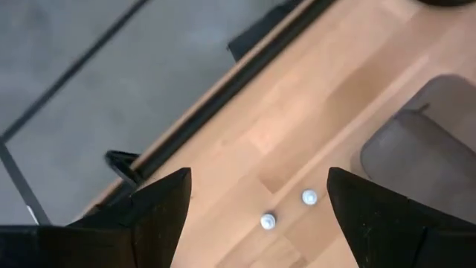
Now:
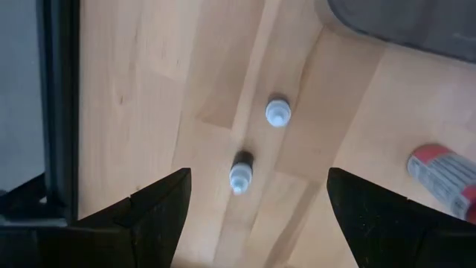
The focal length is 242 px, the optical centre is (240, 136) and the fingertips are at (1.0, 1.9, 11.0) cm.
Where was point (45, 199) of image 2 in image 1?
[132, 168]
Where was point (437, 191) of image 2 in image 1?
out of view
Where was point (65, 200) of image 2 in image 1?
[143, 175]
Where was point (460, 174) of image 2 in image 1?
out of view
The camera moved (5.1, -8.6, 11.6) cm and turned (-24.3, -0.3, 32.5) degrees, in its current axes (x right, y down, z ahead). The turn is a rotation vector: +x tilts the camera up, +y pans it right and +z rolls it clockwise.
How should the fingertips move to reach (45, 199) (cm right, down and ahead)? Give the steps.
Match in image 1: (132, 168)
Lens distortion: small
Without the rotation = (132, 168) rotated by (24.3, 0.3, -32.5) degrees = (140, 122)
Disparity in x = 140 − 45 = 95 px
Pixels from centre = 140 − 240 = -100 px
Depth = (focal length × move right − pixels from centre × move ahead) ÷ disparity = (242 × 5.1 − (-100) × 11.6) ÷ 95 = (1234.2 − (-1160)) ÷ 95 = 2394.2 ÷ 95 = 25.2 cm
Right of the camera ≈ -20.6 cm
Down from the camera ≈ 6.7 cm
Offset = (right, down, depth) − fingertips = (-20.6, 6.7, 25.2) − (1.0, 1.9, 11.0) = (-21.6, 4.8, 14.2) cm
Between the fingers? no
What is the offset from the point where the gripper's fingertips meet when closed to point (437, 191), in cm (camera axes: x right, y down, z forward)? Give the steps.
Match in image 1: out of view, so can't triangulate
Estimated depth ≈ 16.9 cm
Right of the camera ≈ 14.0 cm
Down from the camera ≈ 3.9 cm
Offset = (right, down, depth) − fingertips = (14.0, 3.9, 16.9) − (1.0, 1.9, 11.0) = (13.0, 2.0, 5.9) cm
Between the fingers? no
